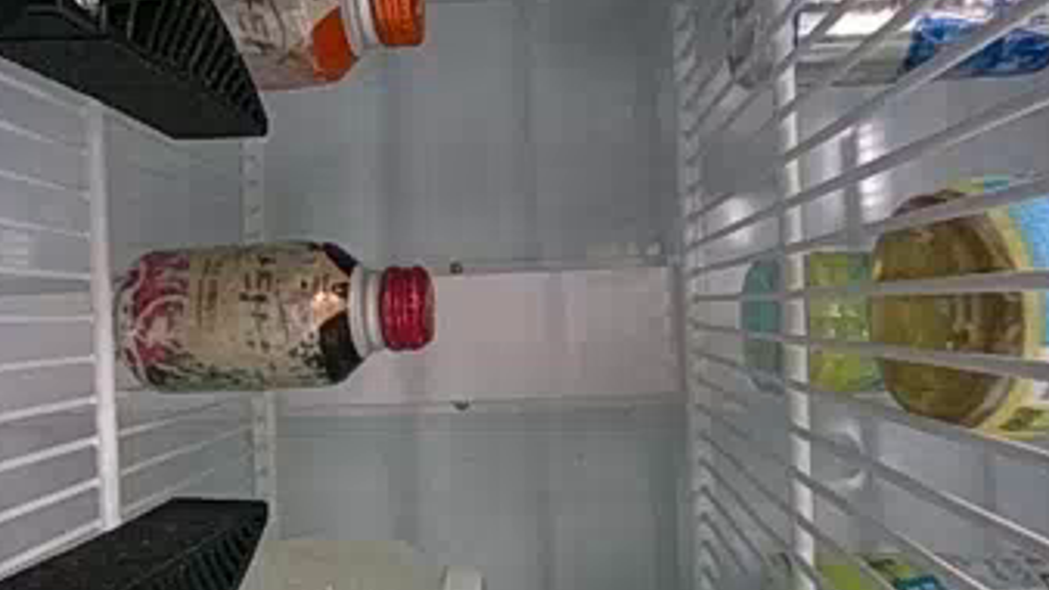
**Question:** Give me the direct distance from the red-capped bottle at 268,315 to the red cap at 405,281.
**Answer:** Approximately 0.058 m.

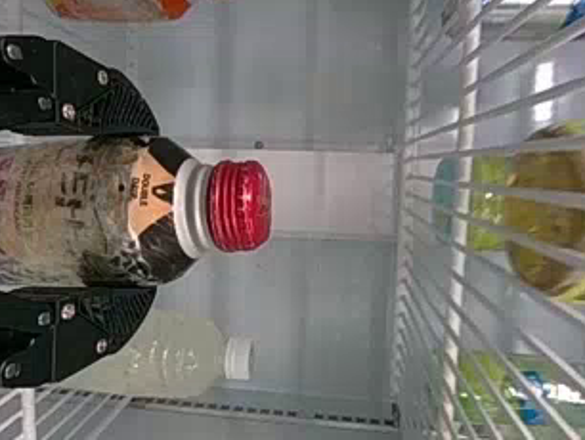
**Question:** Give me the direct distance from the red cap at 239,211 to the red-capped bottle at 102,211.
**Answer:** Approximately 0.044 m.

